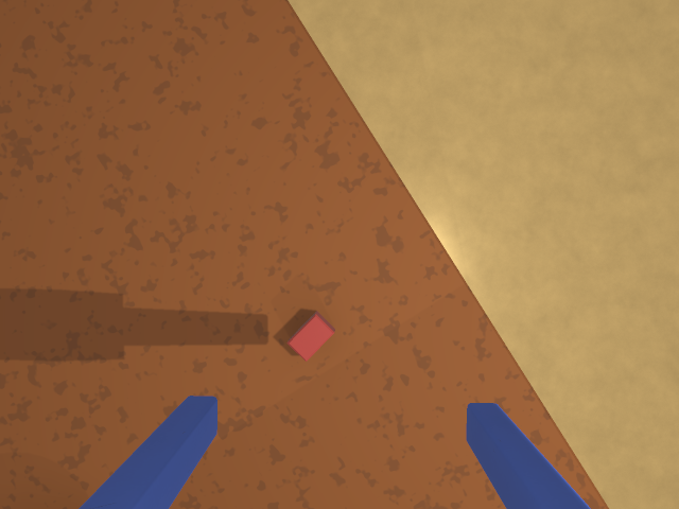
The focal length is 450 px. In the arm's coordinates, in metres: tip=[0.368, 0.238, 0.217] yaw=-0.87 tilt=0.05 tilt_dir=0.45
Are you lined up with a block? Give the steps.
Block: at (311, 336)
Spot straight below the gripper: (340, 340)
Offset right in the picture ≈ -0.019 m
Offset up in the picture ≈ 0.005 m
Picture right, in the arm's axes = (cos(yaw), sin(yaw)) = (cos(-0.87), sin(-0.87)) = (0.645, -0.764)
Picture up, in the arm's axes = (-sin(yaw), cos(yaw)) = (0.764, 0.645)
Move = offset right × picture right + offset up × picture up = -0.019 × (0.645, -0.764) + 0.005 × (0.764, 0.645) = (-0.008, 0.018) m
New position = tip + move = (0.368, 0.238) + (-0.008, 0.018) = (0.360, 0.256) m
Length of the move = √((-0.008)² + 0.018²) = 0.01970 m
Lined up (within 0.02 m)? 0.01970 < 0.02, so yes
